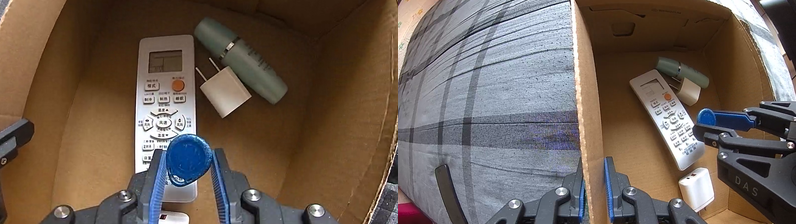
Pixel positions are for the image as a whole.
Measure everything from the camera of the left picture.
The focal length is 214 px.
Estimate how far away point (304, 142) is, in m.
0.157
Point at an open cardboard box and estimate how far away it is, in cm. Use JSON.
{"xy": [31, 54], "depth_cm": 11.1}
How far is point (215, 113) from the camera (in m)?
0.176
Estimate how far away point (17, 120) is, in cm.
11.4
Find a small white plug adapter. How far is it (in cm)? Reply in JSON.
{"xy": [225, 95], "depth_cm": 15.3}
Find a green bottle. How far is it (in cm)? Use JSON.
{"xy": [242, 60], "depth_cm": 15.6}
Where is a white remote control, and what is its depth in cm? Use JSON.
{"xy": [166, 102], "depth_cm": 16.1}
